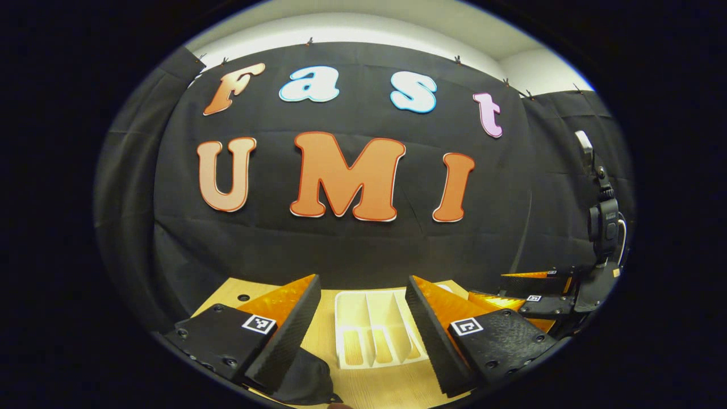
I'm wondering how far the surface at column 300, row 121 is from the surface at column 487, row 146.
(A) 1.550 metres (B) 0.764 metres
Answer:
(B) 0.764 metres
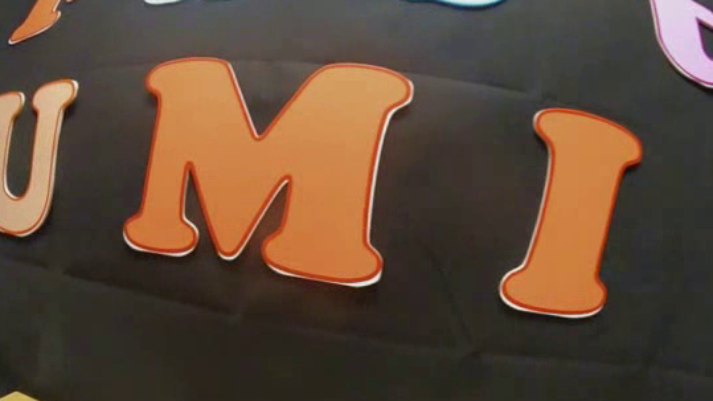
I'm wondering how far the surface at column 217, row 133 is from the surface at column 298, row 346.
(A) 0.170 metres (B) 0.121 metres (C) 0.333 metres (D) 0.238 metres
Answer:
(C) 0.333 metres
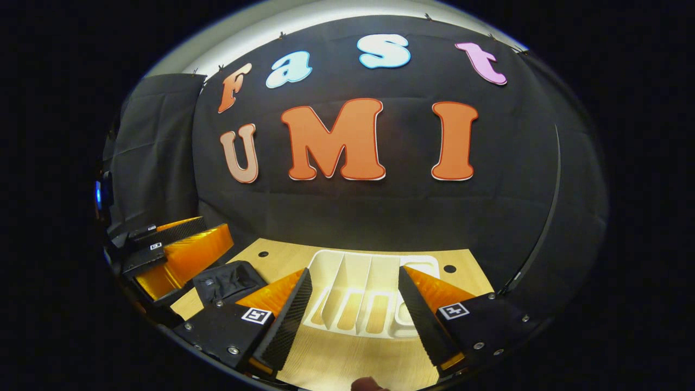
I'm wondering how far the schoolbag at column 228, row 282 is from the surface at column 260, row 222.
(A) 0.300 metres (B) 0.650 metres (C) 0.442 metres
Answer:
(C) 0.442 metres
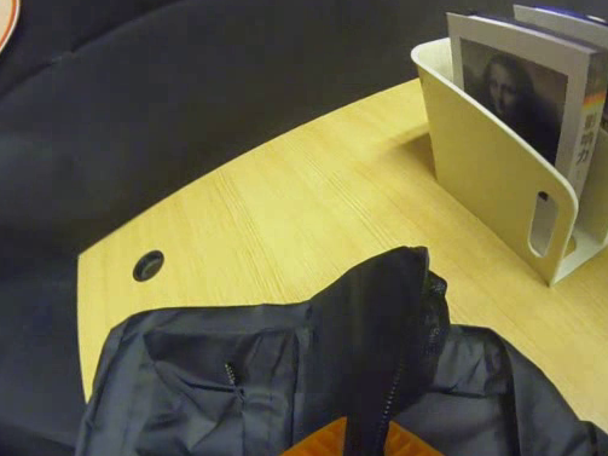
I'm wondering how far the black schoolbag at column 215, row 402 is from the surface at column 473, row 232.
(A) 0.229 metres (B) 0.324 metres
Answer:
(B) 0.324 metres
